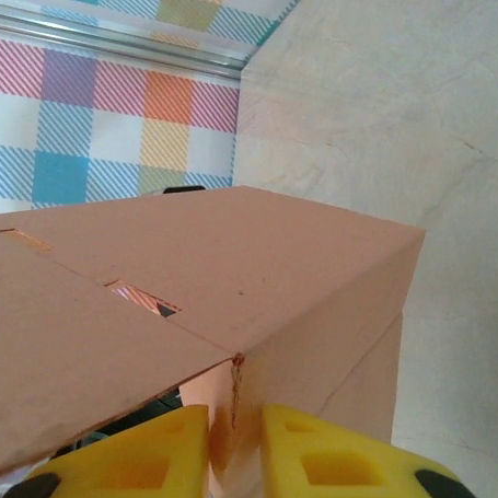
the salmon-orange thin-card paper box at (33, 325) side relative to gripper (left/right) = Left.
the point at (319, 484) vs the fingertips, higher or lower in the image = Lower.
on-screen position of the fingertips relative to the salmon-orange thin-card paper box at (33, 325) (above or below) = Below.
